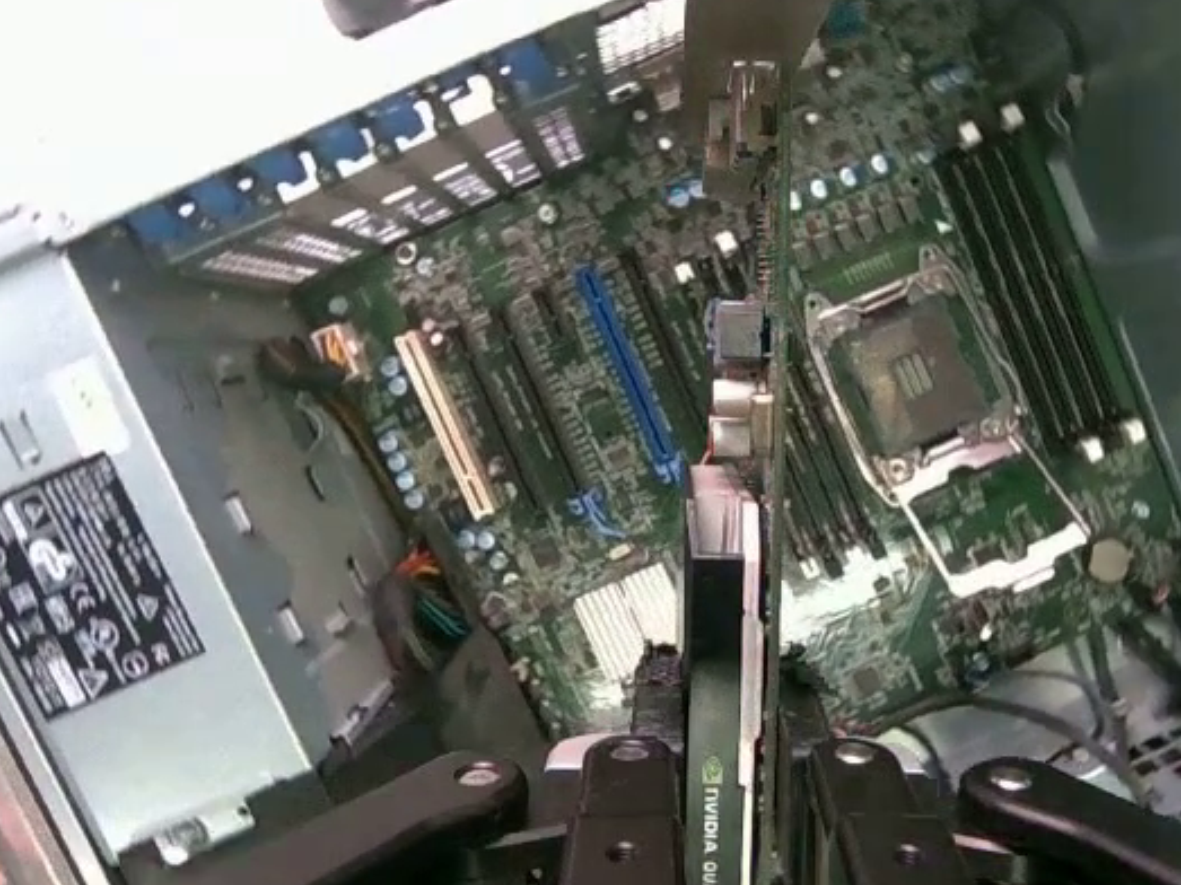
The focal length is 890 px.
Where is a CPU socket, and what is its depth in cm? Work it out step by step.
Position in the image: (922, 389)
Endpoints: (874, 290), (1017, 588)
Size in the image = sqrt((1017 - 874)^2 + (588 - 290)^2) = 331 px
Physical size: about 13.9 cm
Distance = focal length * physical size / size in the image = 890 * 13.9 / 331 = 37.4 cm
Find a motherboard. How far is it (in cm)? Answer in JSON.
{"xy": [978, 511], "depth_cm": 40.4}
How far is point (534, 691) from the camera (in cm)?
40.5
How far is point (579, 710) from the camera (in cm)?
40.4
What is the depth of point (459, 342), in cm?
38.6
